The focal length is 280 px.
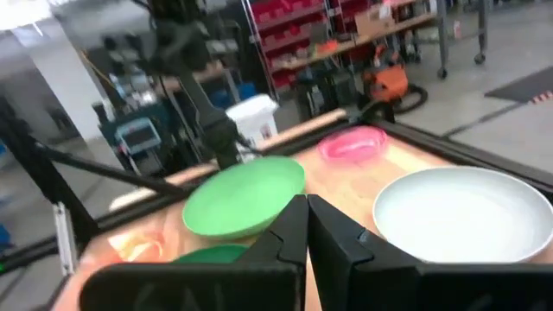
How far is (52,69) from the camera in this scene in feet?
11.781

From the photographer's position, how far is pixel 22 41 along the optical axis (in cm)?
345.9

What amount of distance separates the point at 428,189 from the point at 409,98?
307.2 centimetres

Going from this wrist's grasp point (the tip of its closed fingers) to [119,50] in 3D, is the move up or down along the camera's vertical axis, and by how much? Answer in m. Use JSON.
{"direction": "up", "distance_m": 0.163}

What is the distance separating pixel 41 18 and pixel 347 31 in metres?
3.800

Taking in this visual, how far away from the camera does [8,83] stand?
356.6 cm

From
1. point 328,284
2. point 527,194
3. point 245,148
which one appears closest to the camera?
point 328,284

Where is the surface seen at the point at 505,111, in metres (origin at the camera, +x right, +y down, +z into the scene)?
(1.861, -0.373, 2.269)

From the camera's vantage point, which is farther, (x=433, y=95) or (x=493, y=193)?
(x=433, y=95)

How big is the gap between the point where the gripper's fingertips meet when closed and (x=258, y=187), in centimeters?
48.5

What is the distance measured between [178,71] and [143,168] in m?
2.521

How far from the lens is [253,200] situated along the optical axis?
55.3 cm

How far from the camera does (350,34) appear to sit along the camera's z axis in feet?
10.793

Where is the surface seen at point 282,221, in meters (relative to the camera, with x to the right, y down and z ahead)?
(0.001, 0.018, 0.080)

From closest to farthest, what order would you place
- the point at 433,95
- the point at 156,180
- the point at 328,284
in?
the point at 328,284 < the point at 156,180 < the point at 433,95

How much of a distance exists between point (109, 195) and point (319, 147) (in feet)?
9.166

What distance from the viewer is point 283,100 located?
3.874 m

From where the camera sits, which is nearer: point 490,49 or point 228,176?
point 228,176

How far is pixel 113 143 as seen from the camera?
2.497 meters

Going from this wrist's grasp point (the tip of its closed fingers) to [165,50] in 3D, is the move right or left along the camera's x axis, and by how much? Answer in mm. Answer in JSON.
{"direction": "left", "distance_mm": 157}

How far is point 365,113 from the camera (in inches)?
28.47

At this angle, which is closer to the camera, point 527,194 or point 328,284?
point 328,284

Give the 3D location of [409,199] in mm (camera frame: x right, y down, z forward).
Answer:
(203, 66, 431)

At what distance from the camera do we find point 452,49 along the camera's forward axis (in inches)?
151.87

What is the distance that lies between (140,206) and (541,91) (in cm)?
316.6

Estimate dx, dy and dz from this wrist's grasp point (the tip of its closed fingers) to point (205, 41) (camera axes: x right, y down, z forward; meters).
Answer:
(-0.107, -0.172, 0.259)

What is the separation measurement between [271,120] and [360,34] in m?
1.605
